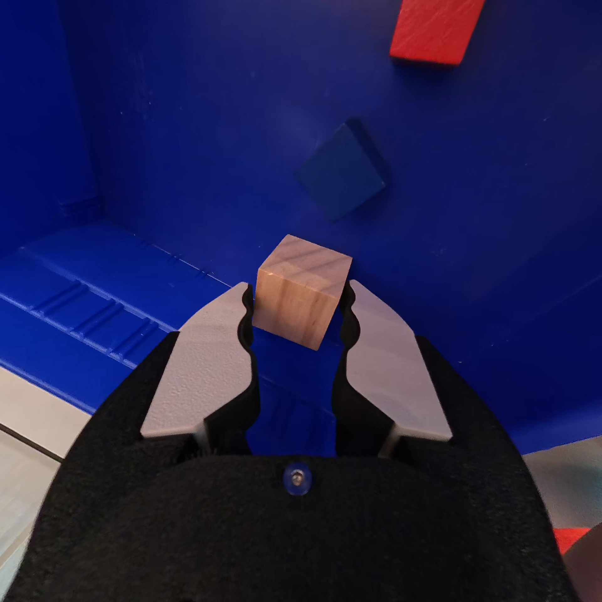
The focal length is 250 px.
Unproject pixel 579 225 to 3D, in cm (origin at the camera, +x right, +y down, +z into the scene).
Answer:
(10.8, -2.9, 9.7)

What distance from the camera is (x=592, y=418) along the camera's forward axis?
9.1 cm

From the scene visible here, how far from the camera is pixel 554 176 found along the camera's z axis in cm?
9.2

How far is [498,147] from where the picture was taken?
92 millimetres

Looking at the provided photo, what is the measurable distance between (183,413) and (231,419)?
0.040ft

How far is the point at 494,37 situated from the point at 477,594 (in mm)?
134

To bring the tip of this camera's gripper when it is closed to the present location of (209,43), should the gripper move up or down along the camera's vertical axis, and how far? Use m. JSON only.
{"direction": "up", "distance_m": 0.095}

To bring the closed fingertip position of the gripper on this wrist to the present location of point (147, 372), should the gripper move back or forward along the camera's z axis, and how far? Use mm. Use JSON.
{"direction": "back", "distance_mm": 69}

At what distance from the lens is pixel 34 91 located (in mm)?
119

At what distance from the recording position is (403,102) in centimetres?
9.3

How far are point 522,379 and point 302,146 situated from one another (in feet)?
0.481

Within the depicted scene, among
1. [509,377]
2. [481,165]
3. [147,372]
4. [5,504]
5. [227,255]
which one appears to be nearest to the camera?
[147,372]

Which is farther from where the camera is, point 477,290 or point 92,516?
point 477,290

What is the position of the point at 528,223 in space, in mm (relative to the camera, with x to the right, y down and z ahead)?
(92, -31, 103)

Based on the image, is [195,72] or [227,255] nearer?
[195,72]

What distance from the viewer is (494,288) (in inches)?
4.81

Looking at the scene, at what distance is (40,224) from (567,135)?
0.253m

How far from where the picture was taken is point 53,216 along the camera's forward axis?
154mm

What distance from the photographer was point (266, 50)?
97mm

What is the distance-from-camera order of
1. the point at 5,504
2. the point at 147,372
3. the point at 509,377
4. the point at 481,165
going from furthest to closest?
the point at 5,504, the point at 509,377, the point at 481,165, the point at 147,372

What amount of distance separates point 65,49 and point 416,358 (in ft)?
0.681

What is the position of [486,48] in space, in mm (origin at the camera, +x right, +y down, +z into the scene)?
(58, -79, 79)

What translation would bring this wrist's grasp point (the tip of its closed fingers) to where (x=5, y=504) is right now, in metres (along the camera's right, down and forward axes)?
(-1.890, 1.308, 1.471)

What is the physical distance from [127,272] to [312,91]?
14.6 centimetres

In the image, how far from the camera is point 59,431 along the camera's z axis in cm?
188.6

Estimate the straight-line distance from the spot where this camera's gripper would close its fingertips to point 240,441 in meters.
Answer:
0.096

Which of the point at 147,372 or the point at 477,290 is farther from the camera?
the point at 477,290
